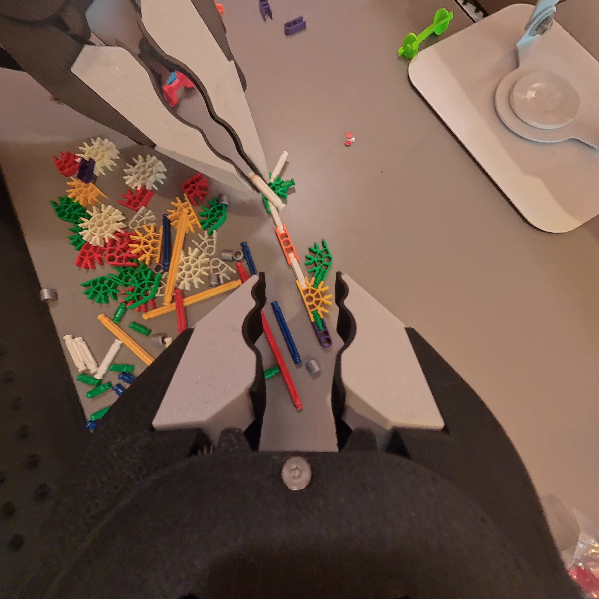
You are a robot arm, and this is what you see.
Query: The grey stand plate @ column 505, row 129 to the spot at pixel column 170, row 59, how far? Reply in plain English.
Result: The straight-line distance between the grey stand plate @ column 505, row 129 and the spot at pixel column 170, row 59 is 11.3 inches.
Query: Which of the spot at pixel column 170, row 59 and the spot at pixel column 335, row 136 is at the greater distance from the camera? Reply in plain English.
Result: Checking the spot at pixel column 170, row 59 against the spot at pixel column 335, row 136, the farther from the camera turns out to be the spot at pixel column 335, row 136.
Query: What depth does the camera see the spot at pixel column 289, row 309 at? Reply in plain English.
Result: Relative to the camera, the spot at pixel column 289, row 309 sits at a depth of 8.5 inches.
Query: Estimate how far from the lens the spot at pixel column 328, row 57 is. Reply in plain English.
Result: The distance between the lens and the spot at pixel column 328, row 57 is 10.4 inches.
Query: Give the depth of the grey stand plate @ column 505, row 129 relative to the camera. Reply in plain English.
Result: Along the camera's viewing axis, the grey stand plate @ column 505, row 129 is 9.4 inches out.
